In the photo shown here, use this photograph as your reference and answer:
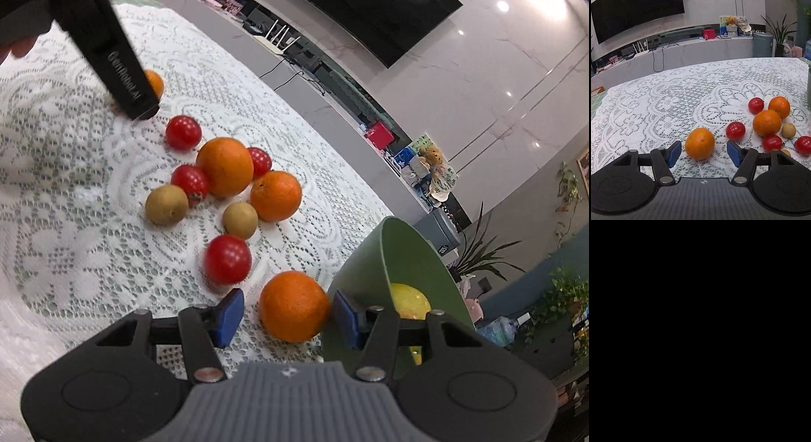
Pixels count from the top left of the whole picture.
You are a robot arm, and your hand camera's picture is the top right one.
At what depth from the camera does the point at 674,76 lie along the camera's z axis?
39.8 centimetres

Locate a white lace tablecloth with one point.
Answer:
(669, 105)

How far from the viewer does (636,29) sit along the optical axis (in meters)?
1.213

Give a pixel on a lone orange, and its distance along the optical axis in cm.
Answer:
(699,144), 15.5 cm

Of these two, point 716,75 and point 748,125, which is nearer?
point 748,125

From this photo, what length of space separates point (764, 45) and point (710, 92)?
1314mm

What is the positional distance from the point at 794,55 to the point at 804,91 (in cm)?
197.3

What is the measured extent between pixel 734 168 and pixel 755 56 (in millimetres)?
1549

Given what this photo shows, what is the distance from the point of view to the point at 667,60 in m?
1.354

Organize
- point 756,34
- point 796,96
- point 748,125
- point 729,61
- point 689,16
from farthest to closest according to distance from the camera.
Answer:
point 689,16, point 756,34, point 729,61, point 796,96, point 748,125

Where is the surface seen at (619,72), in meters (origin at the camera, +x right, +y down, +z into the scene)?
(-1.035, -0.475, 1.308)

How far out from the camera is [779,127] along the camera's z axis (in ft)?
0.534

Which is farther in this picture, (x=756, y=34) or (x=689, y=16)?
(x=689, y=16)

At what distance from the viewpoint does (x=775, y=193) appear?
40 millimetres

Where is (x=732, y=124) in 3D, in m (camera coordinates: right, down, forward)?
(0.047, 0.023, 0.186)

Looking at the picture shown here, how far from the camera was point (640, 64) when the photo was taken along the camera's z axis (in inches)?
51.56

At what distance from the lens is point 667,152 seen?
0.351 feet

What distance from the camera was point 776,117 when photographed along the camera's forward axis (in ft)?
0.536

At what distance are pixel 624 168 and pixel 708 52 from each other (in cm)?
150.5
